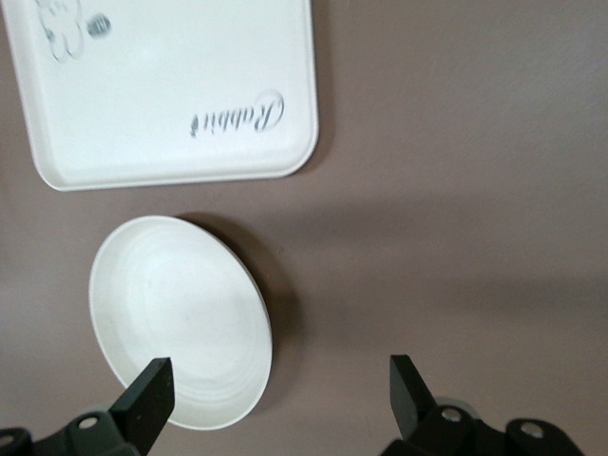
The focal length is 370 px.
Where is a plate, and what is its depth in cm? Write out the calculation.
Position in the image: (172, 294)
Edge pixels: (130, 220), (231, 423)
Size in pixels = √((231 − 130)² + (423 − 220)²) = 227 px
Real size ≈ 19.6 cm
Distance from the camera = focal length × real size ÷ size in pixels = 370 × 19.6 ÷ 227 = 31.9 cm
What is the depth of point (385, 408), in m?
0.286
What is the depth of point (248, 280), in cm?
28.9
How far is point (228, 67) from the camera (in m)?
0.281
